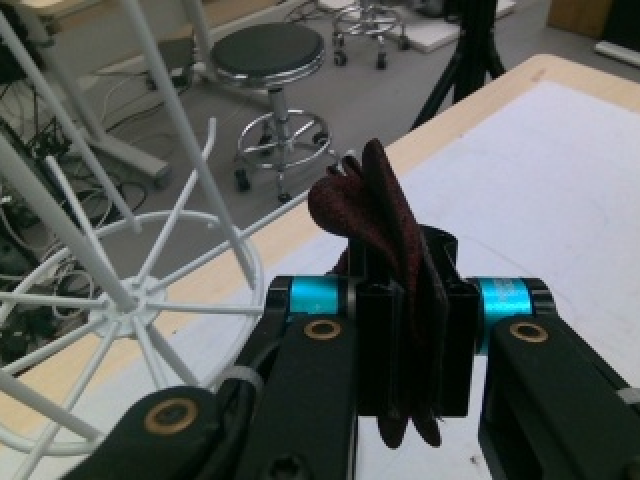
In terms of depth, which comes first from the camera: the spot at pixel (x=1, y=281) or the spot at pixel (x=461, y=399)? Tell me briefly.
Answer:
Going with the spot at pixel (x=461, y=399).
Checking: how far is the rack at (x=133, y=301) from my camera right now in metres? Roughly is fine. Tell me briefly. It may not be in the frame, in which case answer "none".
Answer:
0.16 m or so.
Work out how far the spot at pixel (x=147, y=109) is from the spot at pixel (x=305, y=93). I need it in metres. Roughly is fine. Tell me briefly.
Answer:
Approximately 0.69 m.
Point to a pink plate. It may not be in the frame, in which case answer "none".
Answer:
none
